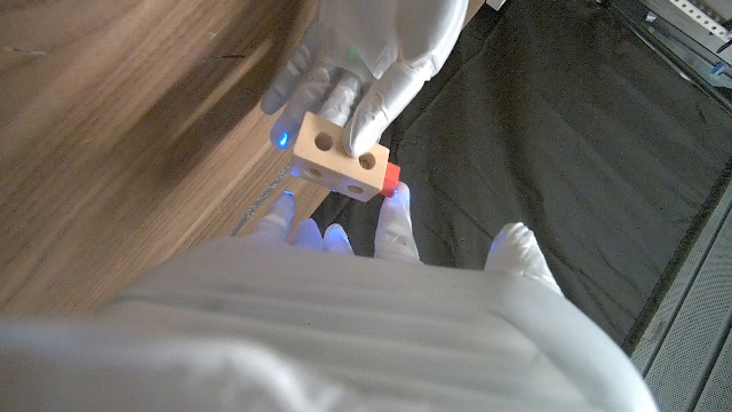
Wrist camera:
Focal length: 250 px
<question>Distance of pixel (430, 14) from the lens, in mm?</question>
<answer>155</answer>
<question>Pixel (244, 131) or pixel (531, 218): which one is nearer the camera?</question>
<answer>pixel (244, 131)</answer>
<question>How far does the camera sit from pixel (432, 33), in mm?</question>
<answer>157</answer>
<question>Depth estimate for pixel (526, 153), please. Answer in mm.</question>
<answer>716</answer>
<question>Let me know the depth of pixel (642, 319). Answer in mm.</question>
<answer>659</answer>
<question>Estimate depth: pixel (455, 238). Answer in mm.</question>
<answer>673</answer>
